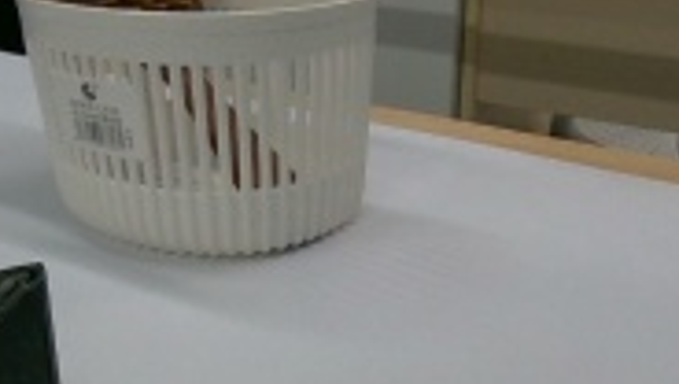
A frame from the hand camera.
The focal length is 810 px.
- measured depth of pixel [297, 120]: 32 cm
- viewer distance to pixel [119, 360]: 27 cm
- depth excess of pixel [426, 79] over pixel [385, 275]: 129 cm
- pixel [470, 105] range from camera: 161 cm
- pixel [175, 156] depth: 31 cm
